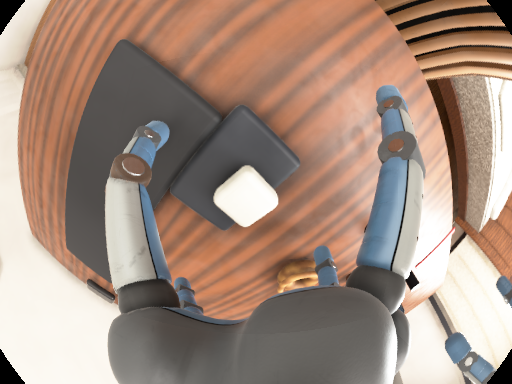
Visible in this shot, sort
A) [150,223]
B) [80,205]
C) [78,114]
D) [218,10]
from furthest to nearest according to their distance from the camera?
[80,205] → [78,114] → [218,10] → [150,223]

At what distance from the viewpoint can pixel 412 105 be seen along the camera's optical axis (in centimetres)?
15.8

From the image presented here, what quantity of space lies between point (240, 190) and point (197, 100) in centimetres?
9.3

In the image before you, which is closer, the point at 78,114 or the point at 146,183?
the point at 146,183

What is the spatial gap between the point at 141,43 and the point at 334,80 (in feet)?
0.698

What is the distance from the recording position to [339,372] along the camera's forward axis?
16 millimetres

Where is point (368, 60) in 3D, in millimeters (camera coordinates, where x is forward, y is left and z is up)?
(137, -126, 148)

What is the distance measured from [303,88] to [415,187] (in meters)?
0.150

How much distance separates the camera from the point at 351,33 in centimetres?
12.2

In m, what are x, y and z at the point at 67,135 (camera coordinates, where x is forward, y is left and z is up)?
(0.155, 0.283, 0.085)

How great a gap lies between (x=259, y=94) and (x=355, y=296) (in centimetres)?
17.7

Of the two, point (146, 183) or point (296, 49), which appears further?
point (296, 49)

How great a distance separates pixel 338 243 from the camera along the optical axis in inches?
10.54

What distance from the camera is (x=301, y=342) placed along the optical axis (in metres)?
0.021

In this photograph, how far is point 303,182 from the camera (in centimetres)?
21.0

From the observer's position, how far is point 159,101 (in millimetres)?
141

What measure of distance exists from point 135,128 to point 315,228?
261 millimetres

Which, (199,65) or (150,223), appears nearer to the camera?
(150,223)

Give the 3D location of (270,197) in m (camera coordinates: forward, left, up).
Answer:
(0.169, -0.014, -0.005)

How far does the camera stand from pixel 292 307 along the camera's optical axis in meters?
0.029

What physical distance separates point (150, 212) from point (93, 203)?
9.30 inches

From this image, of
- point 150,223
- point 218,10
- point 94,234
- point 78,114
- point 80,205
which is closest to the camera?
point 150,223

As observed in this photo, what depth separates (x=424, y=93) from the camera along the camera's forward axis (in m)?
0.147
